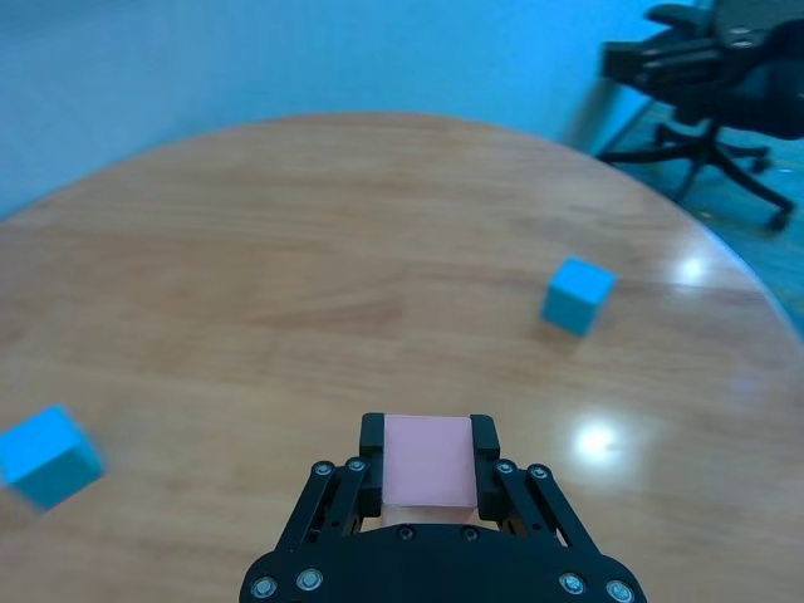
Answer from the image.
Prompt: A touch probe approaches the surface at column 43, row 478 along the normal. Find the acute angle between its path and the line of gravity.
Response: 90°

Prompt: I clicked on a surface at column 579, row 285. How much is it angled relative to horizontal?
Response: 1°

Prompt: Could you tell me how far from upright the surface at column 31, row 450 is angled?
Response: 89°

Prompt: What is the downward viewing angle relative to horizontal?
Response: 46°

